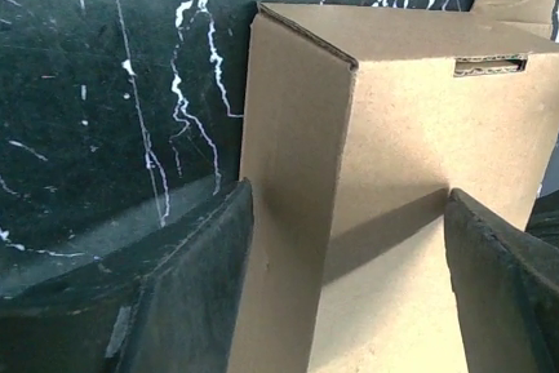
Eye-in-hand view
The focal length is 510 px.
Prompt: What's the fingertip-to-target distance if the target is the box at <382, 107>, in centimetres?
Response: 4.1 cm.

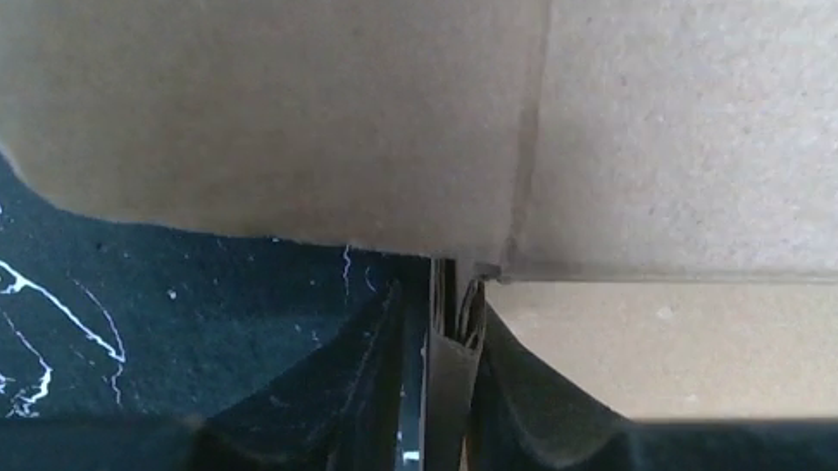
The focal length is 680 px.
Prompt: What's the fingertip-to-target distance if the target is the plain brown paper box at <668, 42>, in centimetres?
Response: 7.2 cm.

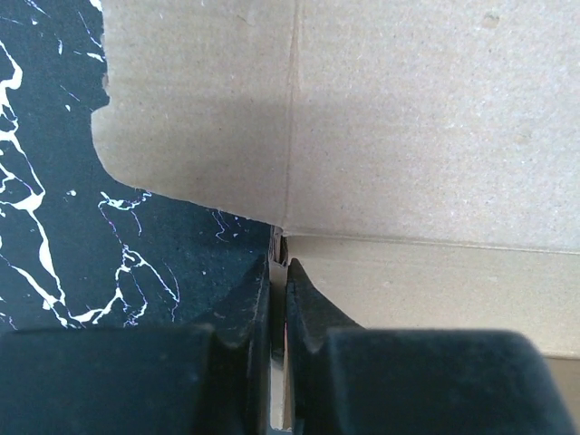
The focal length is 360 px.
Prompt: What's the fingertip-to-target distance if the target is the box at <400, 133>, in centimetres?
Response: 7.7 cm.

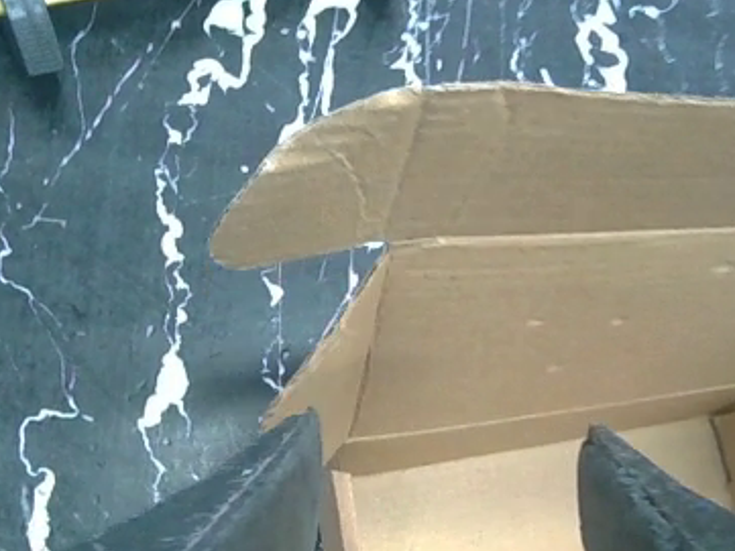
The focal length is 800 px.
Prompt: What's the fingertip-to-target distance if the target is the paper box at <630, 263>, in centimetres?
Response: 8.3 cm.

